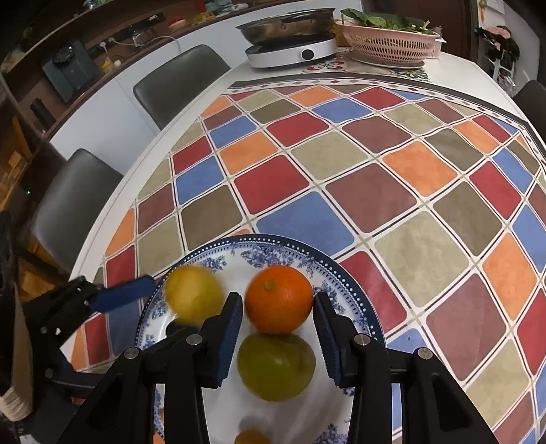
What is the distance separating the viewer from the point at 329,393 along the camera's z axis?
4.33 inches

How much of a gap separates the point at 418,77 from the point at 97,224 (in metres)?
0.713

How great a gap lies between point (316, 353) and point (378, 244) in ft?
0.320

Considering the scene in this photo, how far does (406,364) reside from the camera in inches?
2.39

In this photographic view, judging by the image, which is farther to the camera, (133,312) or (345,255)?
(133,312)

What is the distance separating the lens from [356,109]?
275mm

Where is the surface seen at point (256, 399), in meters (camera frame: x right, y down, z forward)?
(-0.013, 0.127, 0.121)

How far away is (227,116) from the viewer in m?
0.363

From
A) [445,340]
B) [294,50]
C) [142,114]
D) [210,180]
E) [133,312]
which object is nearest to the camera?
[445,340]

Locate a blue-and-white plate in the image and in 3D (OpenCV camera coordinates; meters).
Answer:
(349, 279), at (0.053, 0.039, 0.142)

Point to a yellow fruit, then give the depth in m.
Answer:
[193,296], 0.125 m

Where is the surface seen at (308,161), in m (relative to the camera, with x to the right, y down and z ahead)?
(0.039, -0.068, 0.237)

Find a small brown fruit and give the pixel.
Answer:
(253, 443)

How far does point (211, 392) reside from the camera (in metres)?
0.130

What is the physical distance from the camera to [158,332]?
0.165 meters

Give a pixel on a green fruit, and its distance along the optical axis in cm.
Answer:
[276, 366], 9.7 cm

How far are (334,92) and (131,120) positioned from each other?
0.873 m

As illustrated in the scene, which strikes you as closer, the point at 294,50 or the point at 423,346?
the point at 423,346

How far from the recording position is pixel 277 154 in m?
0.258

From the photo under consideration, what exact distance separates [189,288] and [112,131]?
36.86 inches

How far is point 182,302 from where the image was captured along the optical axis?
0.123 m
